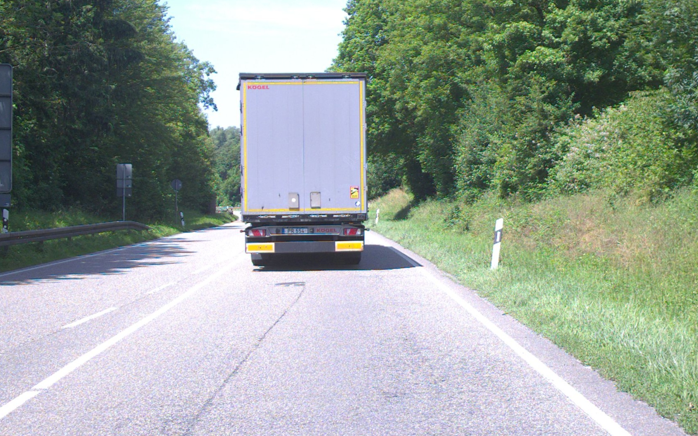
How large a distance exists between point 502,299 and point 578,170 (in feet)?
71.2

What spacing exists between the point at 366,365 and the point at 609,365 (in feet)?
7.08

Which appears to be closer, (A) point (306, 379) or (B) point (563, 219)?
(A) point (306, 379)

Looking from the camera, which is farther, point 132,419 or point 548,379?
point 548,379

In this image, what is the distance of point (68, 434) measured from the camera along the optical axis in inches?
355

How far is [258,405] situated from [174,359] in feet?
9.59

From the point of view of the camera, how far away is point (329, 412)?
9.95 metres

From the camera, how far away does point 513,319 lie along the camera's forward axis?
17.6 meters

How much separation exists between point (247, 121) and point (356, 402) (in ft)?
57.5

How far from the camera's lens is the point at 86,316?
18134 millimetres

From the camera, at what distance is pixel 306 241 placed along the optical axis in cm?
2907

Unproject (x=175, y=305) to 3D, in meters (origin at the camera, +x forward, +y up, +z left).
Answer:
(19.80, -1.21, 2.42)

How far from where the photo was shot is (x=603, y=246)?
30351 millimetres

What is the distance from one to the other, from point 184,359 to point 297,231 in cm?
1489

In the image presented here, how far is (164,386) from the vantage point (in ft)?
37.5

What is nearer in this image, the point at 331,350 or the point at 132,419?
the point at 132,419

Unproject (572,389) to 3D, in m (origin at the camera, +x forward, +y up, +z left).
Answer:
(11.30, -1.36, -1.78)

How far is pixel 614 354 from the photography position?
13.4 metres

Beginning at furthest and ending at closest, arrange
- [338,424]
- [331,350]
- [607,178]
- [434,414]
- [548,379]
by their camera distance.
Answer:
[607,178], [331,350], [548,379], [434,414], [338,424]

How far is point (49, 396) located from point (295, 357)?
298cm

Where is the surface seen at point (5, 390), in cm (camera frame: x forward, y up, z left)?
(1122, -135, 271)

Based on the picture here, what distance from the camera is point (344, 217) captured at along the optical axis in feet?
91.5

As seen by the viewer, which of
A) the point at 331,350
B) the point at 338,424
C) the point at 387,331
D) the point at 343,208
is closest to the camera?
the point at 338,424
